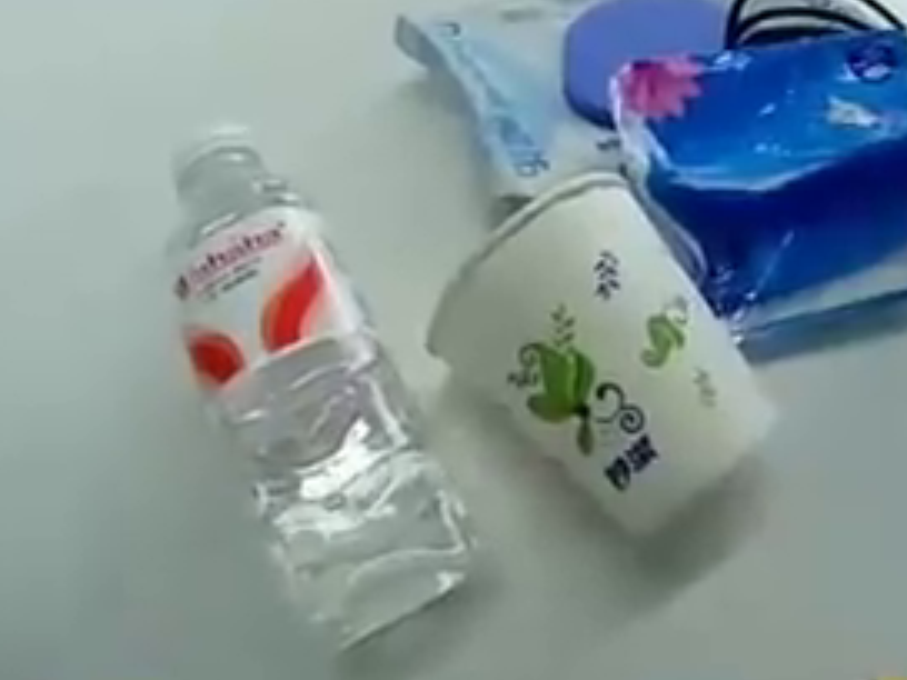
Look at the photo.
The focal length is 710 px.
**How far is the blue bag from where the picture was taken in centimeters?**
Approx. 20.9 cm.

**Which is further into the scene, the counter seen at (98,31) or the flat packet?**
The counter.

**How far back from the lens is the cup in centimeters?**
Approx. 16.8 cm.

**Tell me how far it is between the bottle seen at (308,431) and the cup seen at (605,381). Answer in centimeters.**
Approx. 7.5 cm.

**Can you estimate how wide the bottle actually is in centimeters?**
Approx. 4.8 cm.

